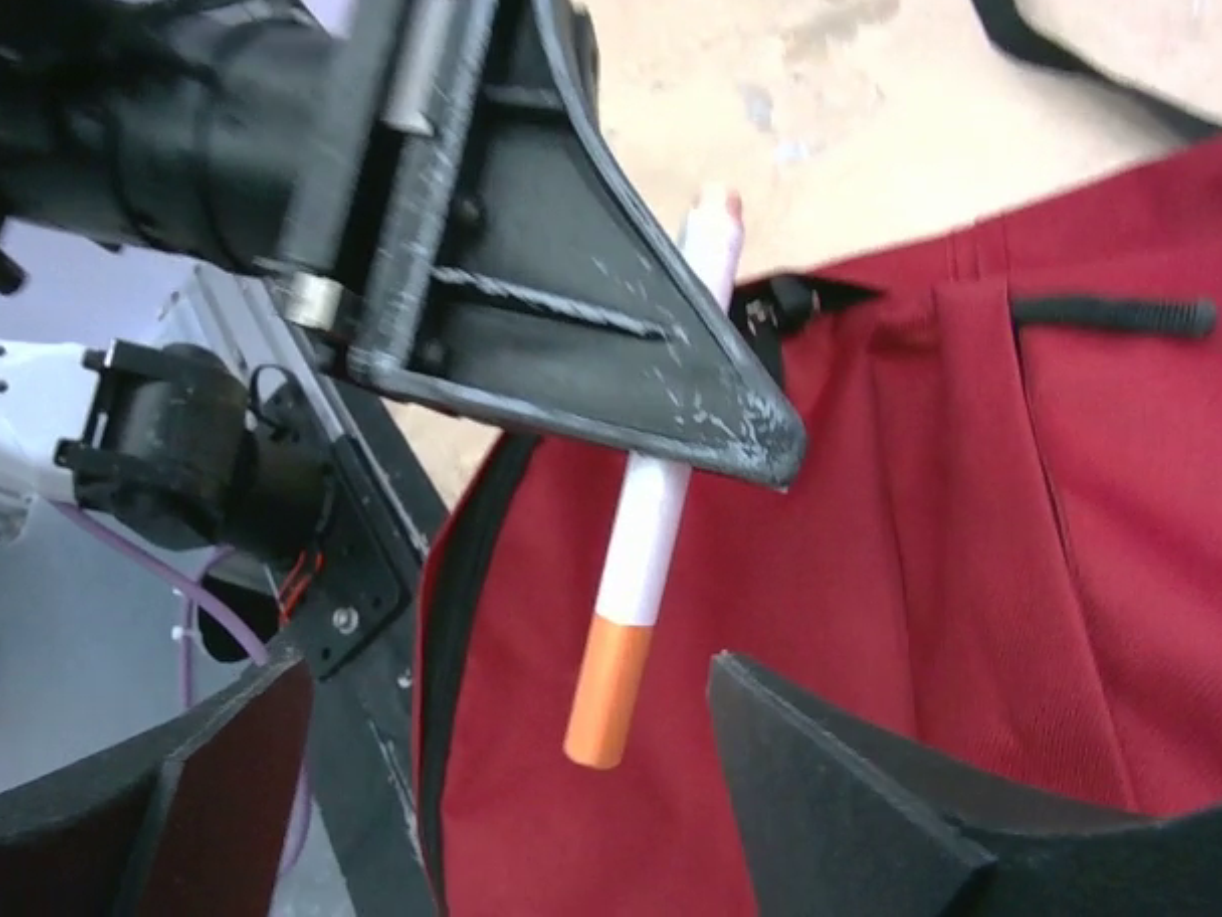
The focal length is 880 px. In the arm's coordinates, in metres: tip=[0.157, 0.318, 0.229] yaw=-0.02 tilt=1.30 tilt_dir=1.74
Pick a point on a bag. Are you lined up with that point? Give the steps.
Bag: at (1044, 574)
Where the gripper would land if lowered straight down: (620, 702)
Gap right in the image ≈ 0.077 m
Gap up in the image ≈ 0.028 m
Image right, in the arm's axes = (cos(yaw), sin(yaw)) = (cos(-0.02), sin(-0.02)) = (1.000, -0.020)
Image up, in the arm's axes = (-sin(yaw), cos(yaw)) = (0.020, 1.000)
Move = gap right · image right + gap up · image up = 0.077 · (1.000, -0.020) + 0.028 · (0.020, 1.000) = (0.078, 0.026) m
Goal = tip + move = (0.157, 0.318) + (0.078, 0.026) = (0.235, 0.344) m
Distance to move = √(0.078² + 0.026²) = 0.082 m
Lined up (within 0.02 m)? 0.082 ≥ 0.02, so no
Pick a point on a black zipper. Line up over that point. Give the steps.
Black zipper: at (481, 515)
Where the gripper would land if lowered straight down: (620, 702)
Gap right in the image ≈ -0.101 m
Gap up in the image ≈ 0.101 m
Image right, in the arm's axes = (cos(yaw), sin(yaw)) = (cos(-0.02), sin(-0.02)) = (1.000, -0.020)
Image up, in the arm's axes = (-sin(yaw), cos(yaw)) = (0.020, 1.000)
Move = gap right · image right + gap up · image up = -0.101 · (1.000, -0.020) + 0.101 · (0.020, 1.000) = (-0.099, 0.103) m
Goal = tip + move = (0.157, 0.318) + (-0.099, 0.103) = (0.058, 0.421) m
Distance to move = √((-0.099)² + 0.103²) = 0.143 m
Lined up already (within 0.02 m)? 0.143 ≥ 0.02, so no
